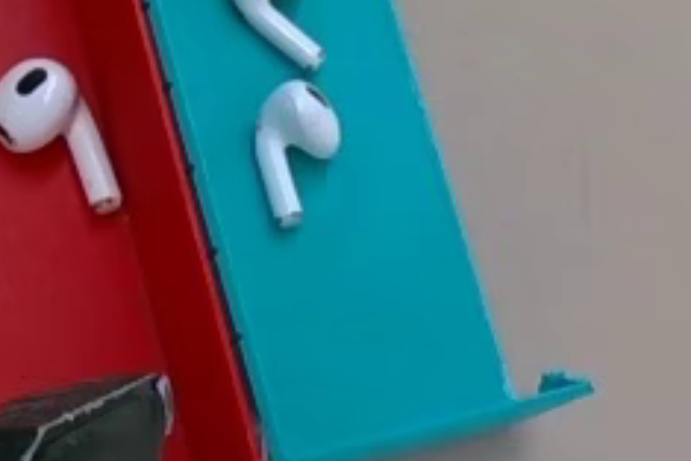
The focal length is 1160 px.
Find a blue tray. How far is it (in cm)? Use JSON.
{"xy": [360, 309], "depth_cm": 25.0}
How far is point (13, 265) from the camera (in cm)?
21.5
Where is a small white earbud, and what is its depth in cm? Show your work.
Position in the image: (295, 118)
Edges: (265, 194), (318, 93)
Size in the image = √((318 − 265)² + (194 − 93)²) = 114 px
True size ≈ 2.4 cm
Distance = focal length × true size ÷ size in the image = 1160 × 2.4 ÷ 114 = 24.4 cm
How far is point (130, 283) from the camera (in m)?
0.225
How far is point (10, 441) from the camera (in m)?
0.075
